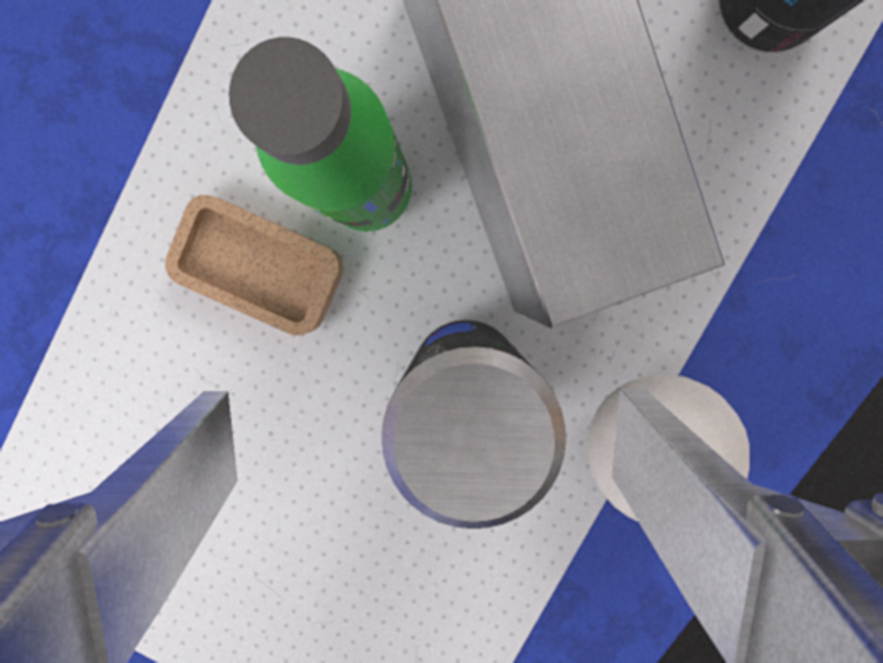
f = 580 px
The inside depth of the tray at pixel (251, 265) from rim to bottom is 0.8 centimetres.
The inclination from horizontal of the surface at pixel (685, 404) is 50 deg.
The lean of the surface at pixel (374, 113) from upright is 20 deg.
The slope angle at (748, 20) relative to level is 90 deg.
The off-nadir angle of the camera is 5 deg.
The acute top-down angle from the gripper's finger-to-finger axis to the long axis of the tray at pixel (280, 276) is 24 deg.
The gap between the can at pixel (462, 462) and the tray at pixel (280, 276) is 5.0 centimetres.
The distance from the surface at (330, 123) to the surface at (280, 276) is 14.8 centimetres.
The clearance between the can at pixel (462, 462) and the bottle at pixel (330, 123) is 5.6 centimetres.
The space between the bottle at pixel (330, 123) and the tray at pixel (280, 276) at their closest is 1.3 centimetres.
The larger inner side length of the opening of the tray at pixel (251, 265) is 6.7 centimetres.
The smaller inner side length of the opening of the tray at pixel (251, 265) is 3.4 centimetres.
